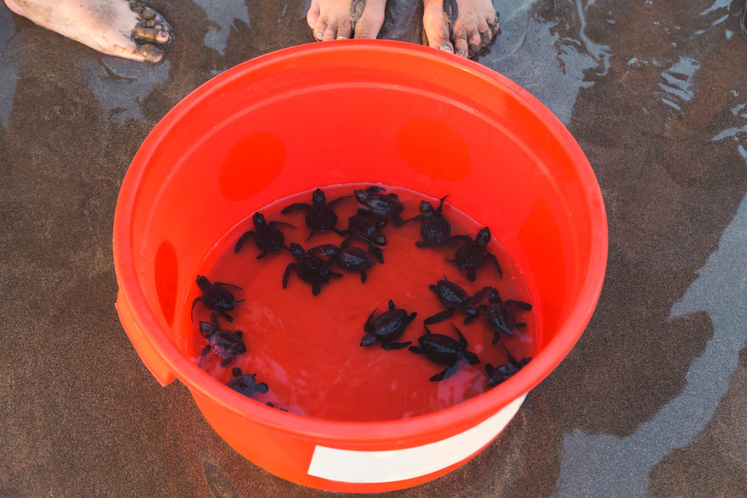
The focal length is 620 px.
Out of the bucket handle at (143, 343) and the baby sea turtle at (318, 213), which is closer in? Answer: The bucket handle.
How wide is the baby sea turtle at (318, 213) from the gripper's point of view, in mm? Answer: 65 mm.
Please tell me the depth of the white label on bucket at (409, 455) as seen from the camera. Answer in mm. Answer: 514 mm.
